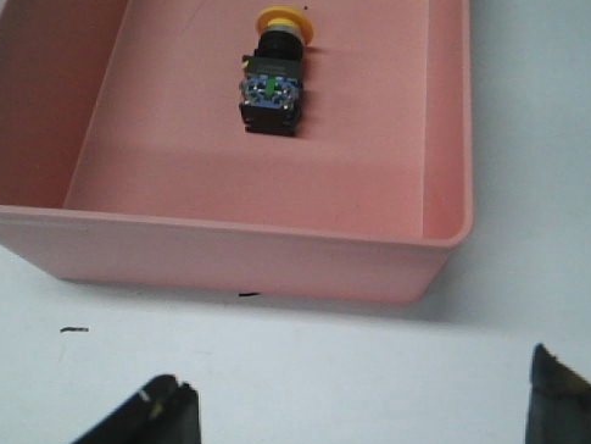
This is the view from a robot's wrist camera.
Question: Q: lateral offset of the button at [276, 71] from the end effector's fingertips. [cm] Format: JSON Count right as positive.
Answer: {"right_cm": -5.0}

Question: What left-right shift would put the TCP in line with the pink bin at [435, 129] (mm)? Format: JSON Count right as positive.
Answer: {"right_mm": 48}

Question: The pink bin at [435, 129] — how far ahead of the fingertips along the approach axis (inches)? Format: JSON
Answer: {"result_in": 10.5}

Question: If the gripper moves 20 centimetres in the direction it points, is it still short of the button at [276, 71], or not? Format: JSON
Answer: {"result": true}

